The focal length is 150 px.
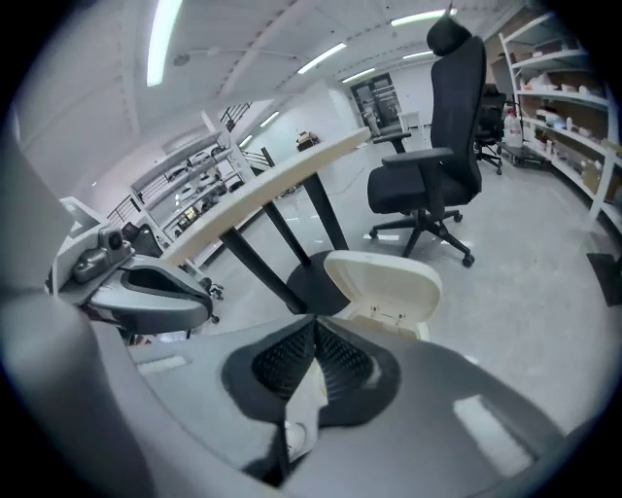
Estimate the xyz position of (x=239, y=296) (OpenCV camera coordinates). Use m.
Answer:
(-0.744, 0.481, 1.281)

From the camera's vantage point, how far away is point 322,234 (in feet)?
4.591

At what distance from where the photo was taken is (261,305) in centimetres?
107.7

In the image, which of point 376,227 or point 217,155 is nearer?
point 376,227

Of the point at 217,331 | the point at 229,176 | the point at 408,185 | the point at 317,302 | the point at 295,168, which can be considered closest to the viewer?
the point at 295,168

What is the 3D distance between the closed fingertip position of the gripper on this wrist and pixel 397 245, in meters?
0.950

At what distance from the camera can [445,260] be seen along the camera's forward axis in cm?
65.0

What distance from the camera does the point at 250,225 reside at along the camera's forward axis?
2.608 meters

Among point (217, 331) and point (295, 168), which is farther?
point (217, 331)

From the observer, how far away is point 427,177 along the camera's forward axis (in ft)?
1.286

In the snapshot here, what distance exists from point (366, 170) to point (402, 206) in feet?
6.844

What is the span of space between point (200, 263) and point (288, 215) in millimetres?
1722

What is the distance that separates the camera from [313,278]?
38.04 inches

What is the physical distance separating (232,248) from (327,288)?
0.579 m

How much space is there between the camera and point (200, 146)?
6.137 ft

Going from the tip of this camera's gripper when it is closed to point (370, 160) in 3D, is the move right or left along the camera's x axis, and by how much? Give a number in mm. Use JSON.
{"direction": "right", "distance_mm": 1125}

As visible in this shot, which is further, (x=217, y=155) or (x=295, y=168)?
(x=217, y=155)

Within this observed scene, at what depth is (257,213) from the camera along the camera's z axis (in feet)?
9.364

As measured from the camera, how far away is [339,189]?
2.028m

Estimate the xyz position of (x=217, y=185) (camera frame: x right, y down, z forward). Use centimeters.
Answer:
(-160.8, -98.6, 200.9)

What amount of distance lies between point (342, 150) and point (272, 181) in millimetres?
131

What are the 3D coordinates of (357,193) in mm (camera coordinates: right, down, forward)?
(498, -656, 1718)

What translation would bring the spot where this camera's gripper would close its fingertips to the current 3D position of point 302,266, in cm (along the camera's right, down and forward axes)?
(-9.9, 9.6, 99.2)

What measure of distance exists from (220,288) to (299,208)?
1.499 metres

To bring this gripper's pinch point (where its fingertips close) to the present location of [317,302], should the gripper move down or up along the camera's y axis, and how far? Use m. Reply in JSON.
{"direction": "down", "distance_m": 0.273}

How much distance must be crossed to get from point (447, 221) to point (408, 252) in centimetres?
46.6

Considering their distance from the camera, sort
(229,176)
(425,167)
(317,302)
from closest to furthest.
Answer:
(425,167) → (317,302) → (229,176)
